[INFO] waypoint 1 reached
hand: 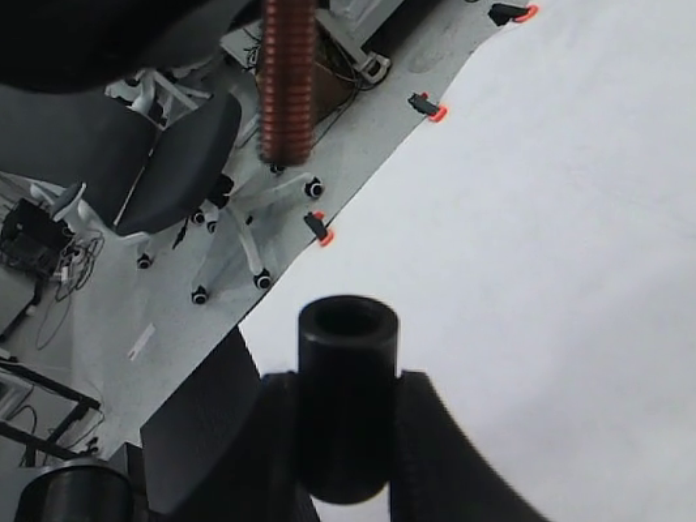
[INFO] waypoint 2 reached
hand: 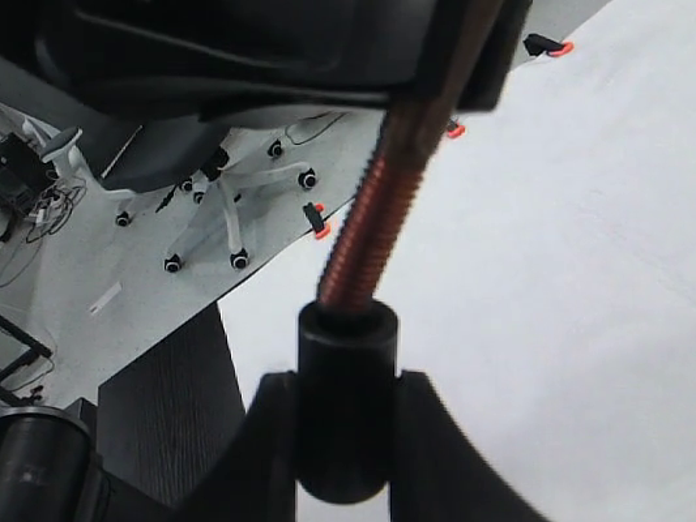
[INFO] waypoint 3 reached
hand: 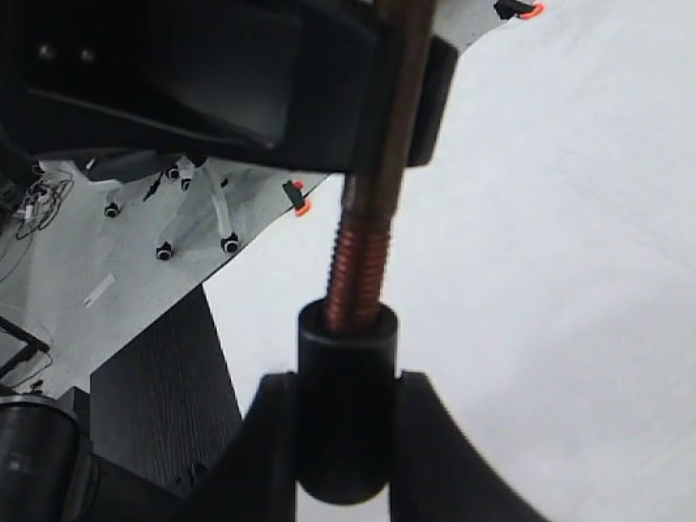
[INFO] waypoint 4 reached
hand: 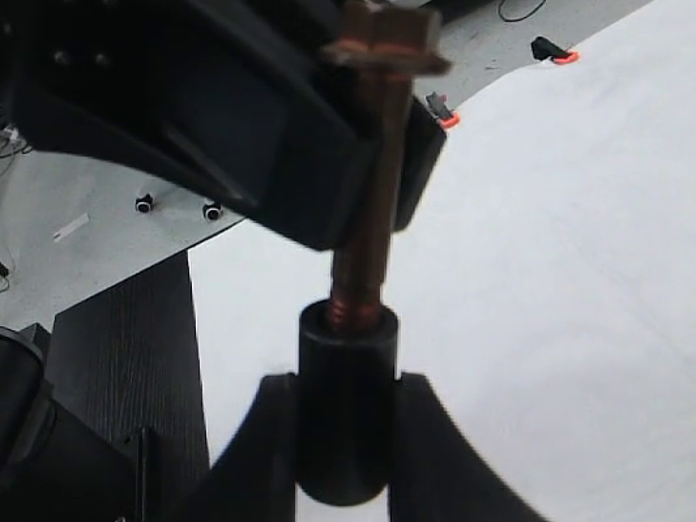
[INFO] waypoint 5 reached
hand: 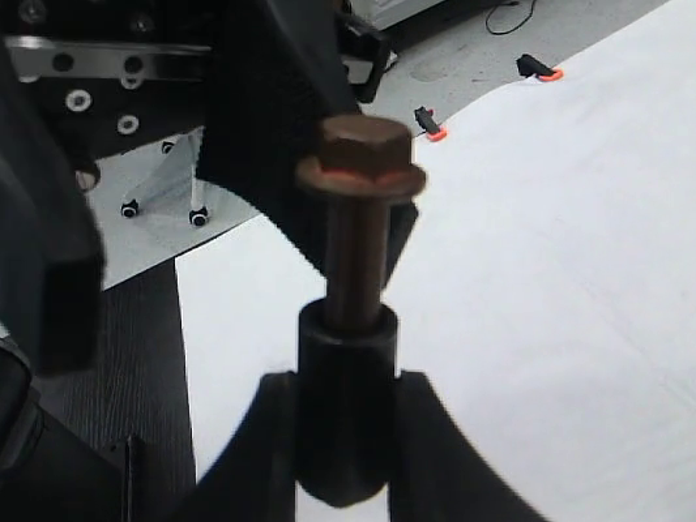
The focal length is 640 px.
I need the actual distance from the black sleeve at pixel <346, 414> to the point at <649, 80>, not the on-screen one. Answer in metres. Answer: 0.57
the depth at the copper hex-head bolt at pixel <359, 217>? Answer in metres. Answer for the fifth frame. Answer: 0.09
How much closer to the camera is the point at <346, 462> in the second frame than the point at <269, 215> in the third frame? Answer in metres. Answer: 1.95
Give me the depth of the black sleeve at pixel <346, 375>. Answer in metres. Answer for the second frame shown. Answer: 0.10
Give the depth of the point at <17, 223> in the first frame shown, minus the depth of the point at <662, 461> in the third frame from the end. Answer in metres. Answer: 3.17
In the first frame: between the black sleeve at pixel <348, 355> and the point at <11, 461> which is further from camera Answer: point at <11, 461>
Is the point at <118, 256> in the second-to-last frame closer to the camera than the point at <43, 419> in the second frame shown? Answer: No.
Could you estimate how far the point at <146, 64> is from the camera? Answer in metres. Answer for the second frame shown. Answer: 0.09
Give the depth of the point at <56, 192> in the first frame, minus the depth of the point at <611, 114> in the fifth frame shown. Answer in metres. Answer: 1.66
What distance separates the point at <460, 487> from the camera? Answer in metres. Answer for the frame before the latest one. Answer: 0.08
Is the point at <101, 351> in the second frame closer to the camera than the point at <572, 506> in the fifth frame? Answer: No.
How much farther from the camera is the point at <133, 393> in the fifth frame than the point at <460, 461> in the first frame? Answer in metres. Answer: 0.46
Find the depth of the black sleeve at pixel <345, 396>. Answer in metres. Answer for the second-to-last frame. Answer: 0.10
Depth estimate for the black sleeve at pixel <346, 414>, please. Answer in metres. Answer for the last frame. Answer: 0.10
